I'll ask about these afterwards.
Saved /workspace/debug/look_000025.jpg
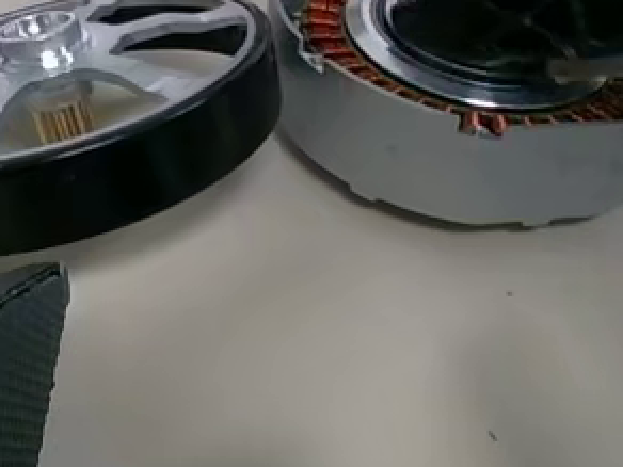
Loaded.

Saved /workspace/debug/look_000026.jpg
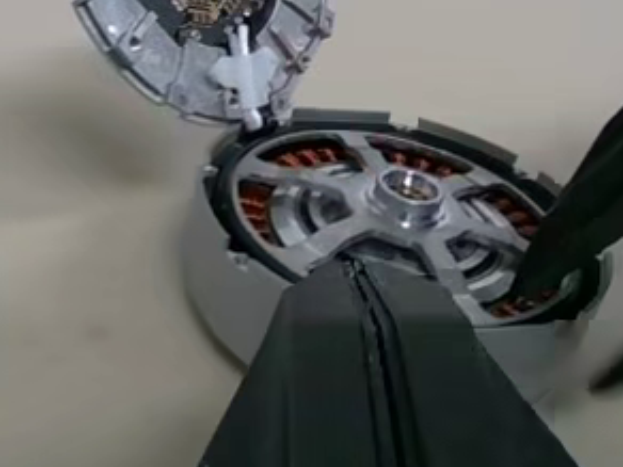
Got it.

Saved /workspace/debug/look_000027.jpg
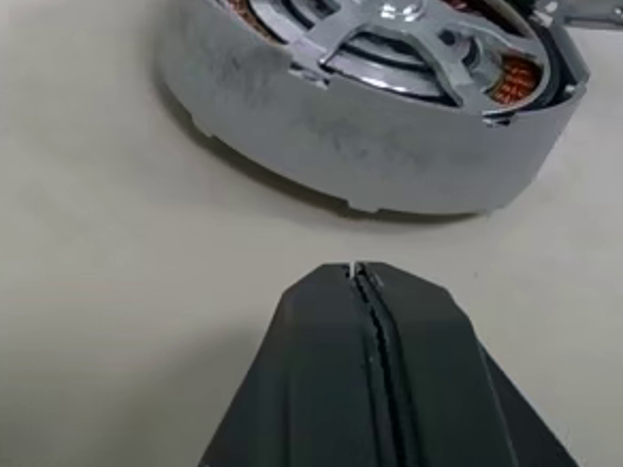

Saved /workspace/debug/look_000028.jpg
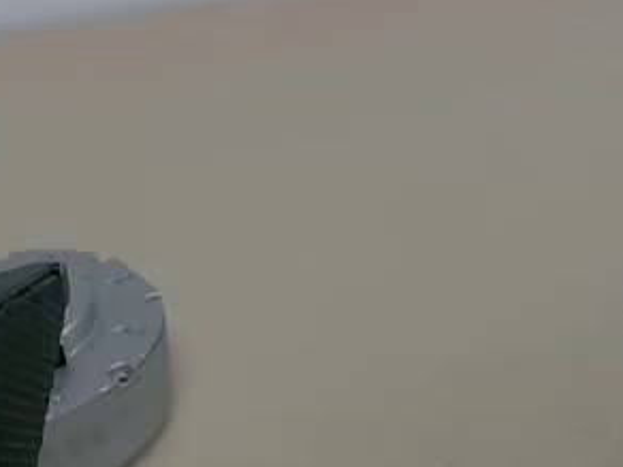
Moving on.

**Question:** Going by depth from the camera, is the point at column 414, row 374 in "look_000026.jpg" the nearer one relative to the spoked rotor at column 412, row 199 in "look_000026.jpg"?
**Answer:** yes

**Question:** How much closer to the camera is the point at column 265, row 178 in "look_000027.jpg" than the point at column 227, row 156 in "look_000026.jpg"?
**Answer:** 2.6 cm

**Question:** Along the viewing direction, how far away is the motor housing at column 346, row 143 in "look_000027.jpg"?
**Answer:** about 15.7 cm

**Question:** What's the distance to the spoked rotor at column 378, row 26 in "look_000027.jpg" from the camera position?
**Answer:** about 17.1 cm

